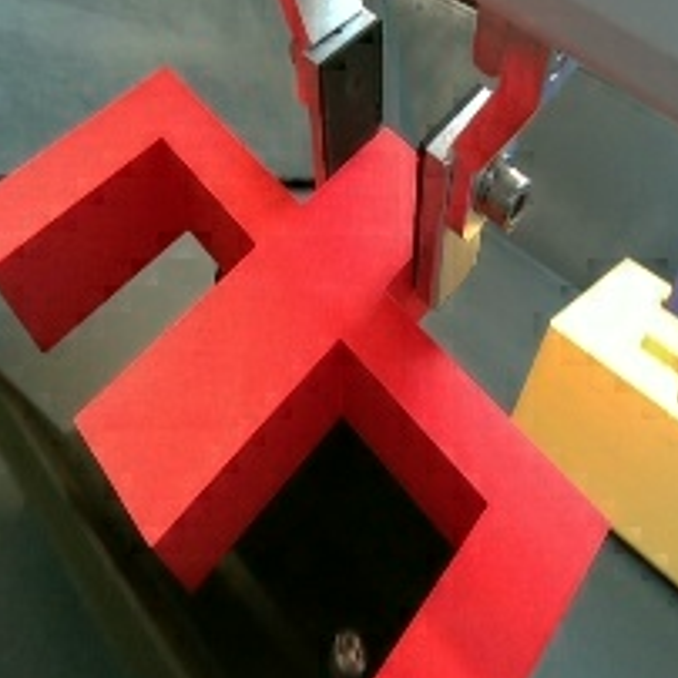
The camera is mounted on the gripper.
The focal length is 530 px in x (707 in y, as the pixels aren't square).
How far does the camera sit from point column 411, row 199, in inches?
approximately 5.5 inches
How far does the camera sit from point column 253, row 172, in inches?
approximately 5.7 inches
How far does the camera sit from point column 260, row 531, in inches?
approximately 6.4 inches
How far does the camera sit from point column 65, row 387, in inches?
approximately 7.5 inches
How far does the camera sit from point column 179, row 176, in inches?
approximately 6.0 inches
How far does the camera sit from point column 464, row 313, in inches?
approximately 14.3 inches
